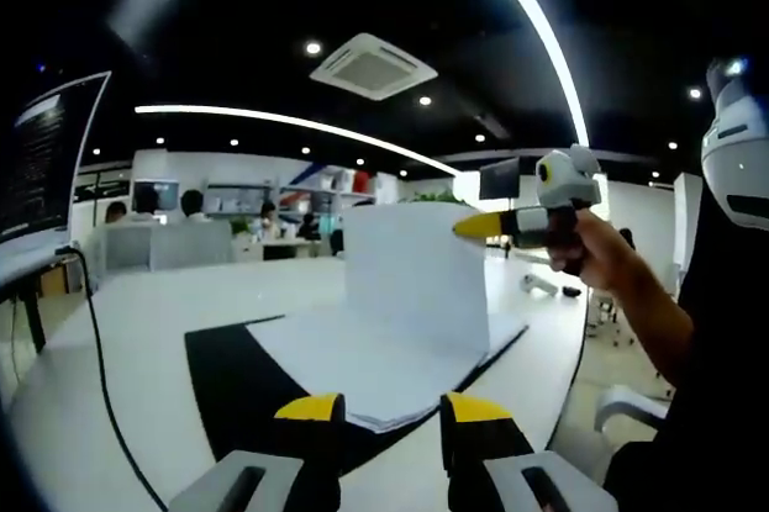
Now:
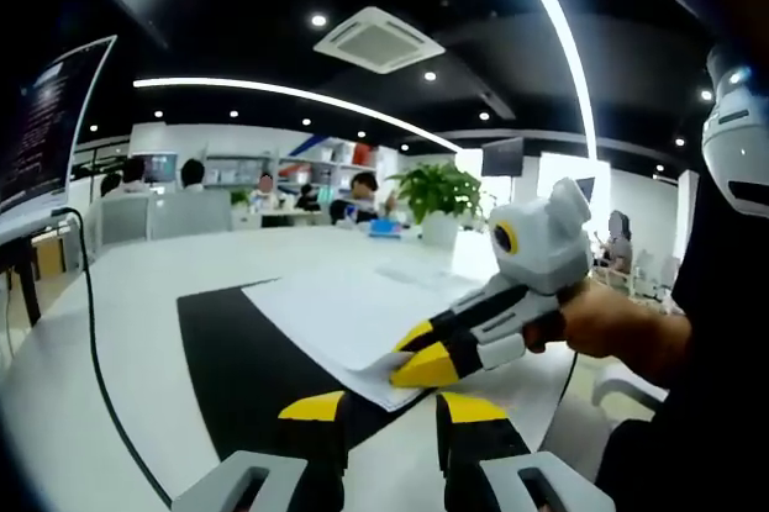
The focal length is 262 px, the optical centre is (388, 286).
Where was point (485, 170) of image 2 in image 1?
[483, 193]
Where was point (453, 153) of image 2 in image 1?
[451, 177]
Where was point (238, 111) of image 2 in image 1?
[238, 140]
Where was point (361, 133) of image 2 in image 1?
[359, 161]
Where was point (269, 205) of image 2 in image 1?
[271, 234]
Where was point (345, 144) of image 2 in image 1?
[344, 172]
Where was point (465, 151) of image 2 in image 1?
[463, 174]
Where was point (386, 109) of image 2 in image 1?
[383, 135]
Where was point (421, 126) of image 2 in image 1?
[418, 151]
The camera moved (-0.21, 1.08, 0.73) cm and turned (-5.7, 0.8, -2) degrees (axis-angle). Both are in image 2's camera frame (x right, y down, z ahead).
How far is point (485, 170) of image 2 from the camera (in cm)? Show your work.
Same point in image 1: (483, 193)
Lens distortion: too large to triangulate
Estimated depth ≈ 224.5 cm
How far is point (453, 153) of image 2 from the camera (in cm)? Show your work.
Same point in image 1: (451, 177)
Lens distortion: too large to triangulate
Estimated depth ≈ 558.4 cm
